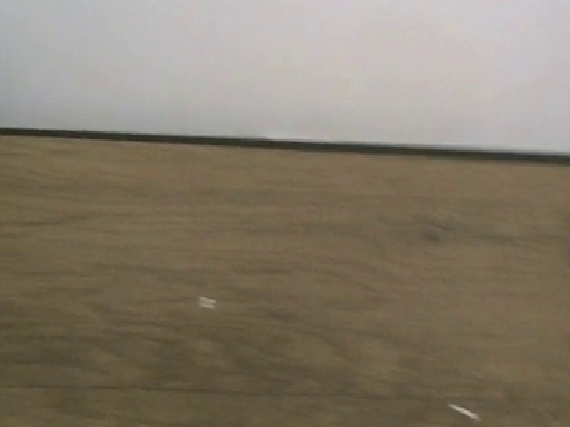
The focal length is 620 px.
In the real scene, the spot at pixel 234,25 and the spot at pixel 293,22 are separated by 1.8 in, point to point.
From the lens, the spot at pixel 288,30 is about 19.3 in away.
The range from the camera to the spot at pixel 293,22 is 19.1 in.
